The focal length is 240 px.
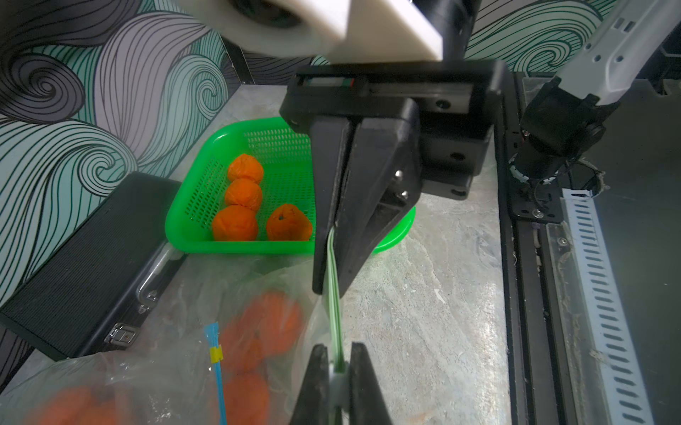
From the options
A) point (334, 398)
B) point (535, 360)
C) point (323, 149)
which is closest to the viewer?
point (334, 398)

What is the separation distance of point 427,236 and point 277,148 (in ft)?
1.103

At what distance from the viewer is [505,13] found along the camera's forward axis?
49.8 cm

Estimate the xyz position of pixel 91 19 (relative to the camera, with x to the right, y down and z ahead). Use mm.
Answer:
(-437, -328, 424)

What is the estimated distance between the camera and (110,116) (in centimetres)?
47.0

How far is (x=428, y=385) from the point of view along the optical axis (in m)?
0.293

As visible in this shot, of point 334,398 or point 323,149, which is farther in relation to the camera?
point 323,149

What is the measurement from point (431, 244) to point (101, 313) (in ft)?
1.652

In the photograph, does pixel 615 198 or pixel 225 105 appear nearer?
pixel 615 198

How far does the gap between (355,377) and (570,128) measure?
0.399 metres

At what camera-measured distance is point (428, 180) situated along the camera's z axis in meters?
0.131

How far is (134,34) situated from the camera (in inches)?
19.06

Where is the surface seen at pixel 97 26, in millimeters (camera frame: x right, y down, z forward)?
(-435, -323, 432)

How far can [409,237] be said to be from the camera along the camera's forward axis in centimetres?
39.5

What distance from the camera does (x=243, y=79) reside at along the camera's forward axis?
0.755m

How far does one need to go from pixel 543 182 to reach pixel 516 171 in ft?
0.137

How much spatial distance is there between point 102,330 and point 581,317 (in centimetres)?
64.3

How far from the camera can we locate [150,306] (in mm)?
385

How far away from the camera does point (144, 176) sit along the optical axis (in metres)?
0.504

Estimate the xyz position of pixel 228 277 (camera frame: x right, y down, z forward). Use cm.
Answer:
(-18.4, 9.9, 40.7)

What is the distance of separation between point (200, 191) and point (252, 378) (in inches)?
11.49

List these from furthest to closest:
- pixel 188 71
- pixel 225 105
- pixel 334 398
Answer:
pixel 225 105 → pixel 188 71 → pixel 334 398

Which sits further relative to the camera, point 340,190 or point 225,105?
point 225,105
